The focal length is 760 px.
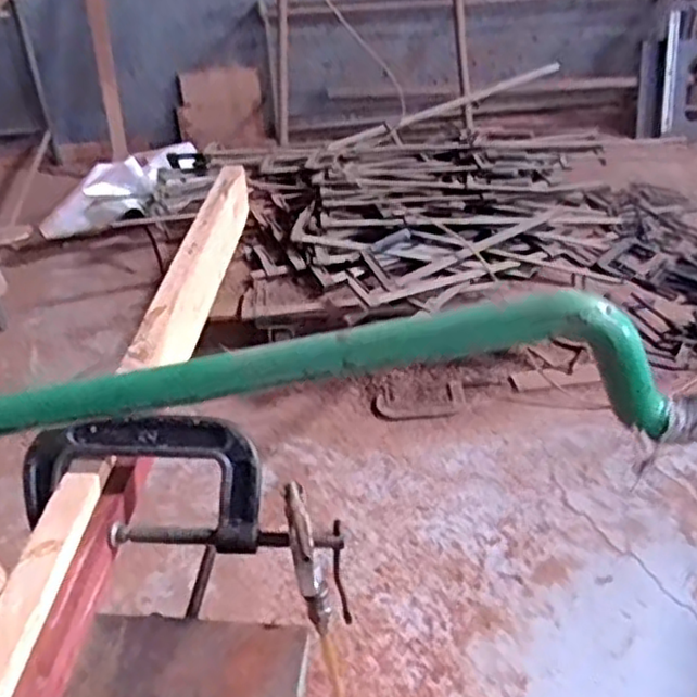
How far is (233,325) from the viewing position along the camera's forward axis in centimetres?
196.6

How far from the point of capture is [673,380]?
2011 millimetres

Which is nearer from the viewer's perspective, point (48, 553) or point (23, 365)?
point (48, 553)

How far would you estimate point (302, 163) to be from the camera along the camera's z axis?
241.0cm

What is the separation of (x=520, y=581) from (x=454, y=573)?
13.7 centimetres

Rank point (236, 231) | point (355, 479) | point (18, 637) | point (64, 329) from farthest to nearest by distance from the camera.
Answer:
point (64, 329) > point (355, 479) > point (236, 231) > point (18, 637)

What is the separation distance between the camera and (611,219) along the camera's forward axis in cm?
235.0

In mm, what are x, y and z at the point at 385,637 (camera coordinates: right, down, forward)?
(73, 562, 1480)

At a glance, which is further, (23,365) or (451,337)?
(23,365)

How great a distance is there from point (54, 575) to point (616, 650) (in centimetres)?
118.8

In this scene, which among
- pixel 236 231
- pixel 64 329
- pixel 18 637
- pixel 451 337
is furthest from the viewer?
pixel 64 329

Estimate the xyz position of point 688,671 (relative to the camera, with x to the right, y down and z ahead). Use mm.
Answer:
(617, 585, 1372)

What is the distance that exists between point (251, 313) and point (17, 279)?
0.983 metres

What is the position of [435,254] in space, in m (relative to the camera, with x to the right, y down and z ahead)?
(0.233, -0.250, 2.028)

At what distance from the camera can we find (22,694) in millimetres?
493

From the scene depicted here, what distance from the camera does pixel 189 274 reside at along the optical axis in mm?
852

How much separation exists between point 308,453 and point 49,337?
88.9 cm

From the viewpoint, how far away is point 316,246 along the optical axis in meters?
2.012

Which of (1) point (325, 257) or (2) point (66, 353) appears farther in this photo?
(2) point (66, 353)

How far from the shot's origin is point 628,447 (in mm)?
1755

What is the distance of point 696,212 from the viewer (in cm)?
253.4

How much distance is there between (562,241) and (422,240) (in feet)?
1.441

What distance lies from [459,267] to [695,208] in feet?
3.586
